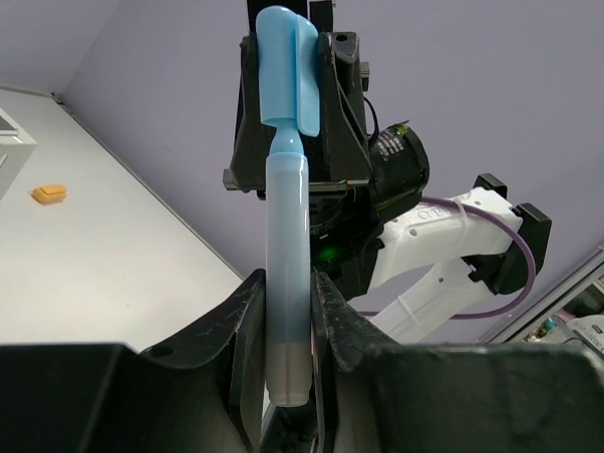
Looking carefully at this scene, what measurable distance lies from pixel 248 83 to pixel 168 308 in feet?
1.585

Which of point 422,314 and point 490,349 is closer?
point 490,349

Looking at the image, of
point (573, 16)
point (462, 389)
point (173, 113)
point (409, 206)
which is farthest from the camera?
point (173, 113)

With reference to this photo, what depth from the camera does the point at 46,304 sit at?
42.6 centimetres

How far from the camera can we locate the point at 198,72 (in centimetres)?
79.0

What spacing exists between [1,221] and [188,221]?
39.8 centimetres

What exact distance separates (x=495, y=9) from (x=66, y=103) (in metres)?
0.868

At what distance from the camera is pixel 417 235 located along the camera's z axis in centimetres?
36.4

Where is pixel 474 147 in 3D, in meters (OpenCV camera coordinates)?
(0.311, -0.142, 0.707)

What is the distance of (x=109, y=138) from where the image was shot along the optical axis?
0.850 m

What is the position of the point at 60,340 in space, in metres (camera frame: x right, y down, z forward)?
(-0.251, 0.118, 0.404)

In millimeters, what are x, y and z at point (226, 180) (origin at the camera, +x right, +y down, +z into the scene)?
(-42, -25, 220)

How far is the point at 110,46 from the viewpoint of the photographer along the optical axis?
816mm

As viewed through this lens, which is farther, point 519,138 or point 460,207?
point 519,138

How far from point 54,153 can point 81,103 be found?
0.254 meters

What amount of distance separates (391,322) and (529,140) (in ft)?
1.459

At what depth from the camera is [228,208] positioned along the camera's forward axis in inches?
32.54

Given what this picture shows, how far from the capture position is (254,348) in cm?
7.6

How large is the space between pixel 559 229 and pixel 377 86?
16.58 inches

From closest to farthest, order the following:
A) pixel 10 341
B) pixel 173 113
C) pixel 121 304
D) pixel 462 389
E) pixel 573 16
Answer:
pixel 462 389 → pixel 10 341 → pixel 121 304 → pixel 573 16 → pixel 173 113

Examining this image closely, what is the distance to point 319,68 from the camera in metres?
0.146

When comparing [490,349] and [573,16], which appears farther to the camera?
[573,16]

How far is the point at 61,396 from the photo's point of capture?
32mm
